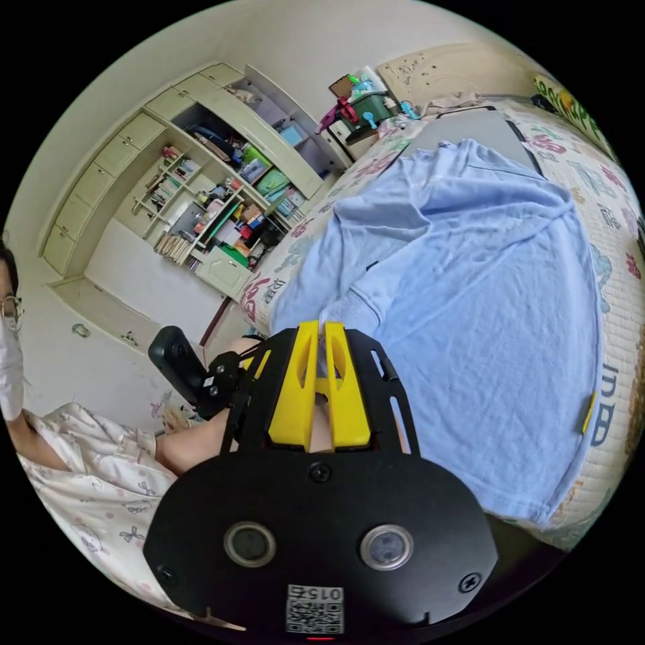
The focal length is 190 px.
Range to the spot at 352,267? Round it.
~43 cm
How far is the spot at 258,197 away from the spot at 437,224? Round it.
~298 cm
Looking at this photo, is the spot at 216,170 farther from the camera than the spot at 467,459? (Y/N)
Y
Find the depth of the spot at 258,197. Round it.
~243 cm
